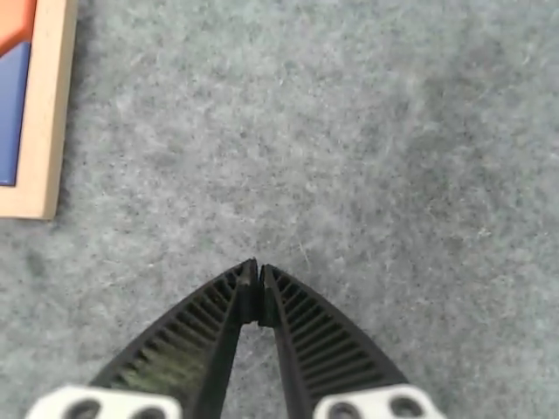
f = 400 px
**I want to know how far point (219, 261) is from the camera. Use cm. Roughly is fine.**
It's roughly 14 centimeters from the lens.

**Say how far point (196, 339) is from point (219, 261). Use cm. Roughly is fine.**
Looks like 5 centimeters.

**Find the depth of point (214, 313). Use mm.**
104 millimeters.

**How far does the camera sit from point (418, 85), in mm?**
It's roughly 149 millimeters from the lens.

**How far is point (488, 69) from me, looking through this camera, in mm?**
Point (488, 69) sits about 151 millimeters away.

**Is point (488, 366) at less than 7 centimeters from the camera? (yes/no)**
No.

